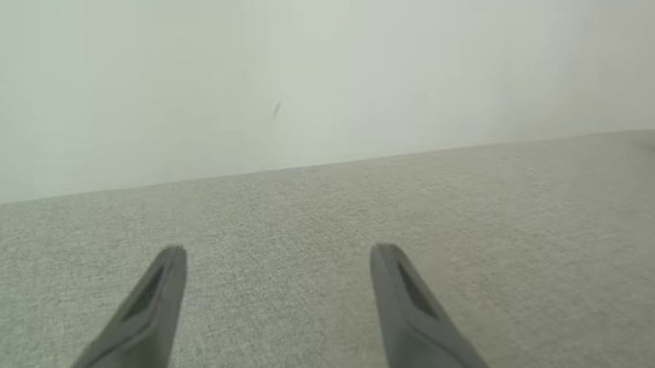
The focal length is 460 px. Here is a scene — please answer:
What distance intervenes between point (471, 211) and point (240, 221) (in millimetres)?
118

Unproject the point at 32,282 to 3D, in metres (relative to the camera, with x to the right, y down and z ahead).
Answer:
(-0.107, 0.035, 0.150)

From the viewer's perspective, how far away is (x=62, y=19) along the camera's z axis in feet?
1.175

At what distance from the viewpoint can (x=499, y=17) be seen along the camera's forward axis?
1.856 feet

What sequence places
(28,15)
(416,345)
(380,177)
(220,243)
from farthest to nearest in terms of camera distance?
1. (28,15)
2. (380,177)
3. (220,243)
4. (416,345)

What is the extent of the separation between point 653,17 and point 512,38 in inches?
10.17

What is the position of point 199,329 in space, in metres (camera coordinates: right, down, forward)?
(-0.040, 0.046, 0.135)

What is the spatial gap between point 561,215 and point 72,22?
1.240 feet

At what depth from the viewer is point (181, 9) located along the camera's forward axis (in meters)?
0.401

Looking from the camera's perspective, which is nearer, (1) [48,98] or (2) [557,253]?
(2) [557,253]

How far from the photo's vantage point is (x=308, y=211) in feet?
0.740

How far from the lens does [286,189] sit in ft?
0.841

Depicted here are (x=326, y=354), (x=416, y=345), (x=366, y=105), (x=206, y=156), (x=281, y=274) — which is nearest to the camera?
(x=416, y=345)

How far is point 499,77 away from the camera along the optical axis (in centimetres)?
59.5

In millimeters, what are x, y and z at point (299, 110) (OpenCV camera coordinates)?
(-29, -76, 483)

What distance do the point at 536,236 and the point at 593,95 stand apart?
0.559 metres

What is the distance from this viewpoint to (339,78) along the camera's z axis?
19.43 inches

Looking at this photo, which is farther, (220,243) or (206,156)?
(206,156)

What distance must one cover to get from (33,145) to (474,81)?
48.3 cm

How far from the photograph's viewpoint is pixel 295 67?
467 mm

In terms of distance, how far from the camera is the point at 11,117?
35.9 cm

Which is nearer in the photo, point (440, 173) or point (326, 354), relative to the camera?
point (326, 354)

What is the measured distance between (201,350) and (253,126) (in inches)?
14.12
